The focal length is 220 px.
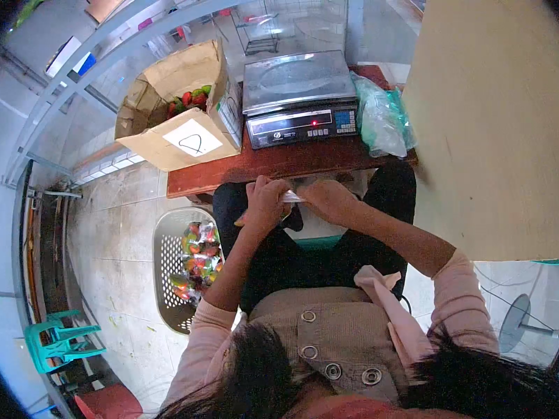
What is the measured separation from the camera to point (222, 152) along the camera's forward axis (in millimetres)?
637

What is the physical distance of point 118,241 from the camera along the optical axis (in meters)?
1.225

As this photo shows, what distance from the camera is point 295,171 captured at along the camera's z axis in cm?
64.3

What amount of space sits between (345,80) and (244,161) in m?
0.411

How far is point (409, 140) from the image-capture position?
0.571m

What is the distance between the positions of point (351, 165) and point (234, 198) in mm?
359

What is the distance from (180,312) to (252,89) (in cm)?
87.0

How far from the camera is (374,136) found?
570 mm

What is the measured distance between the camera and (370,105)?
0.553 metres

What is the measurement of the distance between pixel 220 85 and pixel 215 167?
0.980ft

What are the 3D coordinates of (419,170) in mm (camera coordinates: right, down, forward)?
(432, -119, 555)

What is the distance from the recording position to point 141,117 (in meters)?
0.610

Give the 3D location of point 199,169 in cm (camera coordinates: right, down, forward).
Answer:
(-28.2, -13.8, 71.2)

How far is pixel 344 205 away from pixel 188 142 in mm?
444

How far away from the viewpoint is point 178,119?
0.444 metres

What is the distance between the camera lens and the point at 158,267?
703mm

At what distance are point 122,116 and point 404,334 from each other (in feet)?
2.805

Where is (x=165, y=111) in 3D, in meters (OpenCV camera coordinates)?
(-0.470, -0.400, 0.728)
